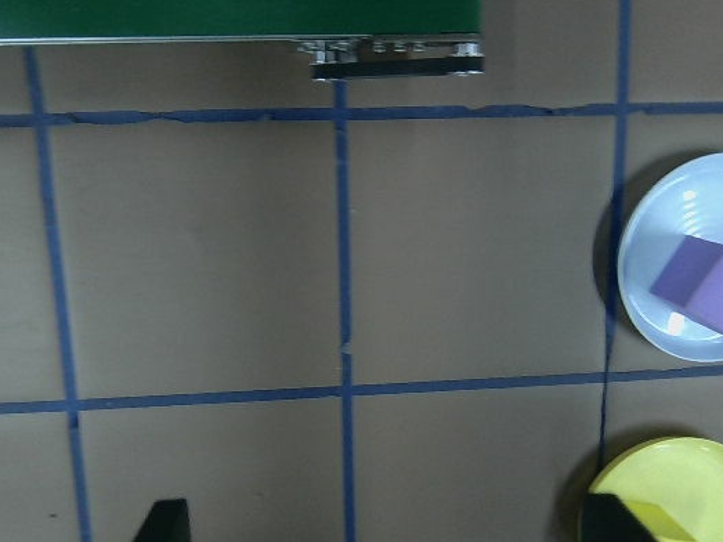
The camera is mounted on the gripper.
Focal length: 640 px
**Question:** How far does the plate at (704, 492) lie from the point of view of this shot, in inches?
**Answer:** 25.0 in

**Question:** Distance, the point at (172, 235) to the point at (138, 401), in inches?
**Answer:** 6.0 in

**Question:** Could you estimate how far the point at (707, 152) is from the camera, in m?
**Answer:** 0.577 m

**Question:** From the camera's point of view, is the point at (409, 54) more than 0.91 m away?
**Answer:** no

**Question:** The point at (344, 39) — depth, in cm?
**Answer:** 44.9 cm

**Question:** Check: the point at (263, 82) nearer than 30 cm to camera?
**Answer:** no

